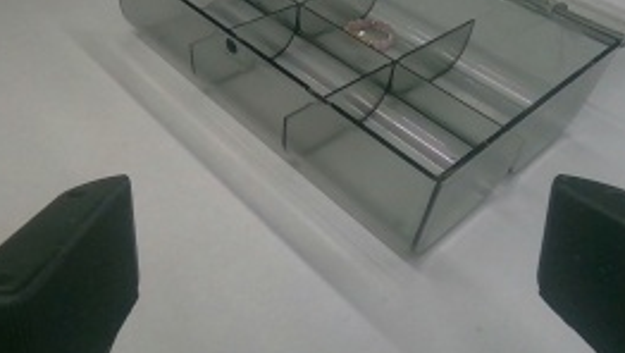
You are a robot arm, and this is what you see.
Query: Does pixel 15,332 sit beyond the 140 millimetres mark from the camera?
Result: No.
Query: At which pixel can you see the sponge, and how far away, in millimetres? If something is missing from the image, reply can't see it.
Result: can't see it
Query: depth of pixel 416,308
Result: About 167 millimetres.
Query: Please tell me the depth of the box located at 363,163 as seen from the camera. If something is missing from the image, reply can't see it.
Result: About 164 millimetres.
